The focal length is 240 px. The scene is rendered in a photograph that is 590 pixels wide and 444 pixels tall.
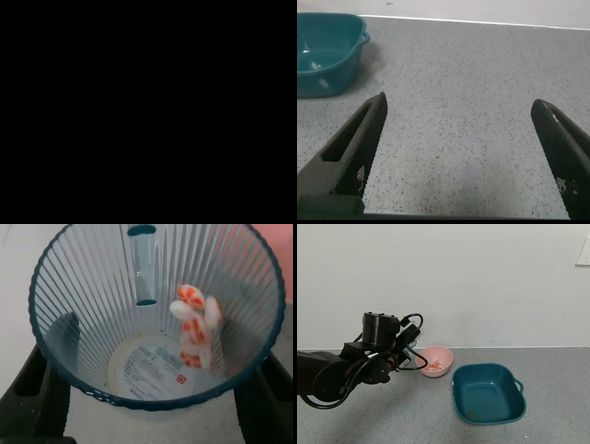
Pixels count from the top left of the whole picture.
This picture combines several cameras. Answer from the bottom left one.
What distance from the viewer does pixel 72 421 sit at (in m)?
0.532

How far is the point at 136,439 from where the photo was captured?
0.384 m

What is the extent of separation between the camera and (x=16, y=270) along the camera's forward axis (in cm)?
33.4

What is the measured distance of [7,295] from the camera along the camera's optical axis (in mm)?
373

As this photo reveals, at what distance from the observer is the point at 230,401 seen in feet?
0.941

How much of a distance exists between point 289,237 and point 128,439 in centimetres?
35.7

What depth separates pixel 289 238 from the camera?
238 mm

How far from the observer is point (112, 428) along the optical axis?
0.432 meters

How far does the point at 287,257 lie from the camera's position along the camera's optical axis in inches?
9.32

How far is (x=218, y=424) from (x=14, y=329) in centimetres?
39.7

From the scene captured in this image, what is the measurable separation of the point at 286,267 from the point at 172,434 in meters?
0.252

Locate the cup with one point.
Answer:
[155, 306]

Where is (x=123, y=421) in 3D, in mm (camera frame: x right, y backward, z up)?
(-42, -413, -155)

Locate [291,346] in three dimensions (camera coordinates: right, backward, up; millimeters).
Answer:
(147, -251, -12)
